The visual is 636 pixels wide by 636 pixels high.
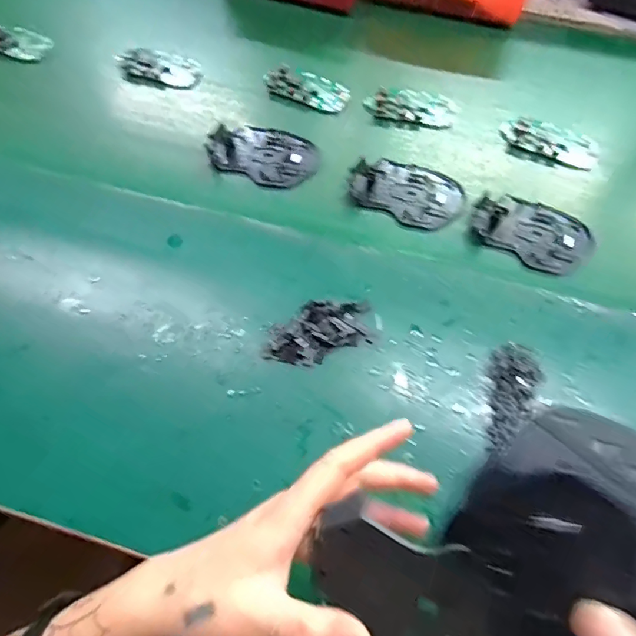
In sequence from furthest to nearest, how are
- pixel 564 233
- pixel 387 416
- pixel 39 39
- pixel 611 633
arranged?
pixel 39 39
pixel 564 233
pixel 387 416
pixel 611 633

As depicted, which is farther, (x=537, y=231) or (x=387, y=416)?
(x=537, y=231)

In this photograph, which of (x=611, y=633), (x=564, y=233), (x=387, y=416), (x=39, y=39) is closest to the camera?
(x=611, y=633)

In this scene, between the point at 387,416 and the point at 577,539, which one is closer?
the point at 577,539

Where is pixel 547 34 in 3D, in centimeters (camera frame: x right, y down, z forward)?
(29.5, -36.4, 59.3)

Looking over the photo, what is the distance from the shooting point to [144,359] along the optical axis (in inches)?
15.53

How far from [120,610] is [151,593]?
0.021 m

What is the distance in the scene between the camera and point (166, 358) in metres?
0.395

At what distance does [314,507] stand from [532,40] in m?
0.631

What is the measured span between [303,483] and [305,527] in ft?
0.073

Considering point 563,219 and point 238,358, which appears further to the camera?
point 563,219

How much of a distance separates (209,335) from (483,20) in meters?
0.526

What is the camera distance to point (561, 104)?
539 millimetres

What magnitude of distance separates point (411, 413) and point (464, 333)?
3.53 inches

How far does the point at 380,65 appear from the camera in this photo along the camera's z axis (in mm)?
563

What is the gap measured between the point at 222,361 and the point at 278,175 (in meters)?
0.213

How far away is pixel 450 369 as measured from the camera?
393 mm

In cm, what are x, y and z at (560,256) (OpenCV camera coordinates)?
(23.1, -5.9, 44.1)

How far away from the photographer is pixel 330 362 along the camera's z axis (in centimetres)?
39.4

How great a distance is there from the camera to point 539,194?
48.3cm

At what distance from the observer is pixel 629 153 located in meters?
0.505

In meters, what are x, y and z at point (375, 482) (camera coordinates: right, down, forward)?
(0.034, 0.097, 0.273)

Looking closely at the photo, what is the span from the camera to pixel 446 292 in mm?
429
